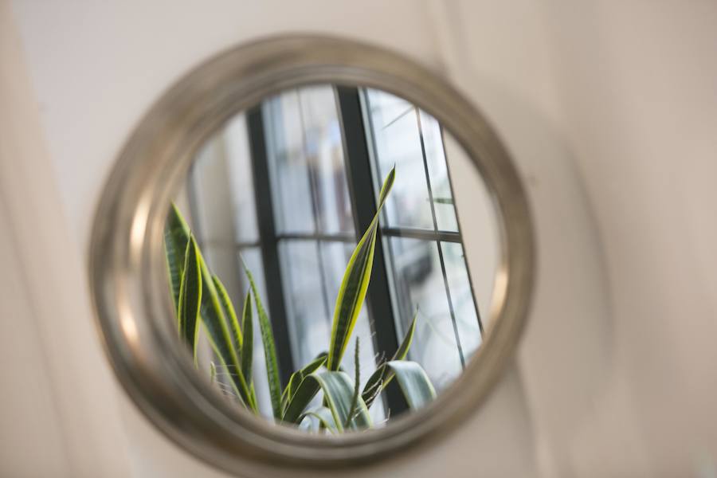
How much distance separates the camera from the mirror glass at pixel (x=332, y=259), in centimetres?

74.5 cm.

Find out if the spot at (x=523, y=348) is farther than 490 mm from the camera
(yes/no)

Yes.

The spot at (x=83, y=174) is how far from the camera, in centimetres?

65.8 cm.

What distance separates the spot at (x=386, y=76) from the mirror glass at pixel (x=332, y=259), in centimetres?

16.4 cm.

